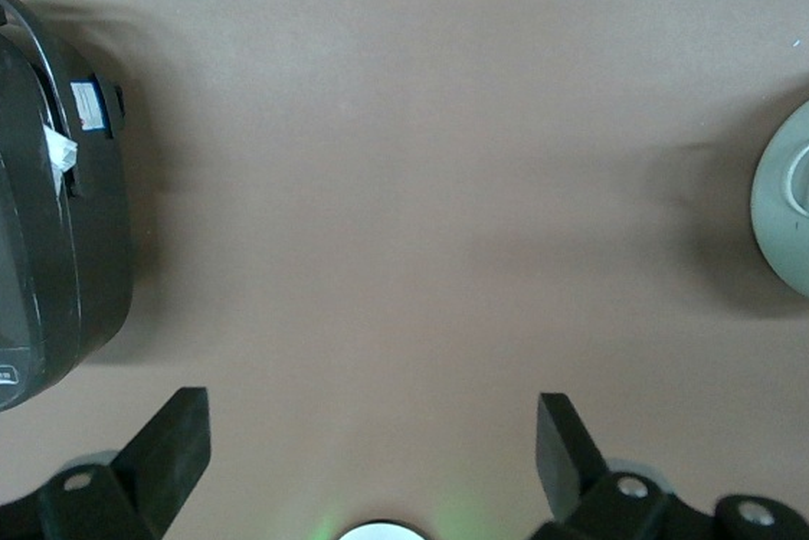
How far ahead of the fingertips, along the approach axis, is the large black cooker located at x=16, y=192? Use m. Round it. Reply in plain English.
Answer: The gripper's remaining advance to be level with the large black cooker located at x=16, y=192 is 0.29 metres.
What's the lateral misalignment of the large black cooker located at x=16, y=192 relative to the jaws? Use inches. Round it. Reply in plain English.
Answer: To line the gripper up with the large black cooker located at x=16, y=192, it needs to move 12 inches left.
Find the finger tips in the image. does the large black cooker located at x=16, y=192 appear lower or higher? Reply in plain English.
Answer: In the image, the large black cooker located at x=16, y=192 appears higher than the finger tips.
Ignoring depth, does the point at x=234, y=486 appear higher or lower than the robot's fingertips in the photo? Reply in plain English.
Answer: In the photo, the point at x=234, y=486 appears lower than the robot's fingertips.
